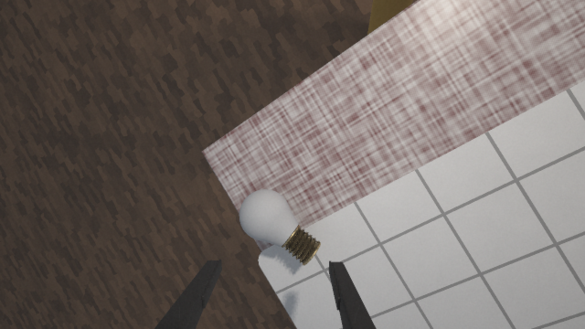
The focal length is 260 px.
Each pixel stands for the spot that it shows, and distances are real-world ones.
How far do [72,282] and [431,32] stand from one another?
1.896 metres

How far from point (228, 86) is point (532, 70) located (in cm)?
100.1

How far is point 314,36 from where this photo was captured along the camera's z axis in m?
0.959

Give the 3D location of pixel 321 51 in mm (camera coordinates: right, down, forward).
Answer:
(107, -420, 960)

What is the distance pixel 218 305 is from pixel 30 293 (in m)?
1.183

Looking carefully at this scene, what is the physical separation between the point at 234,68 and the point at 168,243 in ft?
2.805

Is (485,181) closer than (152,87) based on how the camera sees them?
Yes

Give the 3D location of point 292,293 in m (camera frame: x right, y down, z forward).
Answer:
(0.000, 0.132, 0.263)

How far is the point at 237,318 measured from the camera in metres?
1.180

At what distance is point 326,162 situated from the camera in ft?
0.787

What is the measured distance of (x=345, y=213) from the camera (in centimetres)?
24.1

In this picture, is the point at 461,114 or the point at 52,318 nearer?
the point at 461,114

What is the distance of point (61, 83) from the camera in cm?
124.4

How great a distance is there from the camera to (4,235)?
1.460m

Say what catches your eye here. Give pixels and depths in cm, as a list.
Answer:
- bulb [276, 224]: 21.5 cm

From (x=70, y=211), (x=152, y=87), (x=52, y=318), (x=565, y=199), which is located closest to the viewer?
(x=565, y=199)

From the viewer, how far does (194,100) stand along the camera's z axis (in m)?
1.099

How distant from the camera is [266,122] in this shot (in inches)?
9.77
